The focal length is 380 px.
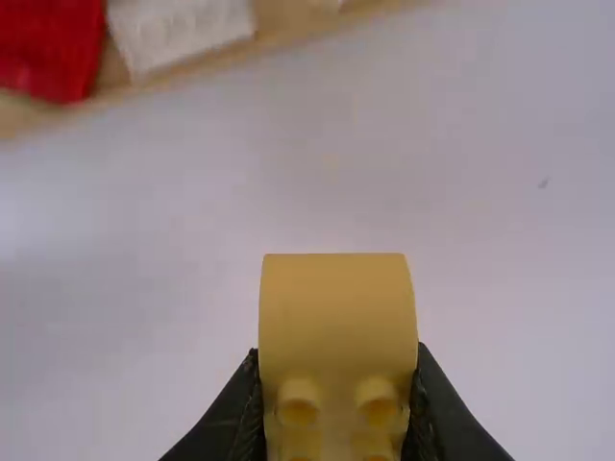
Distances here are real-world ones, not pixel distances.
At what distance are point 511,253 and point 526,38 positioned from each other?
124mm

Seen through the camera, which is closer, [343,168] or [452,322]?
[343,168]

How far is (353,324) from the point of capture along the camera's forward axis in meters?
0.078

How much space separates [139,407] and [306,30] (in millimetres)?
253

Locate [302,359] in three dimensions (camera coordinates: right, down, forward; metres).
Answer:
(-0.003, 0.026, 0.077)

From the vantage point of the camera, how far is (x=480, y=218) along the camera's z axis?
0.750 feet

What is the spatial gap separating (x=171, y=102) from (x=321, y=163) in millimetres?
87

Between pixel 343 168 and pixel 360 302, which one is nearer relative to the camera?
pixel 360 302

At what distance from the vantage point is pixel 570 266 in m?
0.241

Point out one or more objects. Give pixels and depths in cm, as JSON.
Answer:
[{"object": "yellow block", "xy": [335, 317], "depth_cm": 7.9}]

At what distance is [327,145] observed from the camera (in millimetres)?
212

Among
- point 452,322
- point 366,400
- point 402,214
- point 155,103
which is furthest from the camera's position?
point 452,322

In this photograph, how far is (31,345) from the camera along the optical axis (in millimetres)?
232

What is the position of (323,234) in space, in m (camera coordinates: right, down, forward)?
(0.004, 0.000, 0.225)

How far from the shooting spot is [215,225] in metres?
0.219

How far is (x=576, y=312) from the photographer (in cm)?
25.0

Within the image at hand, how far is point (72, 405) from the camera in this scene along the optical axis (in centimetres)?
24.5

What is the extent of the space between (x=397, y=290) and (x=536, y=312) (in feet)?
0.701
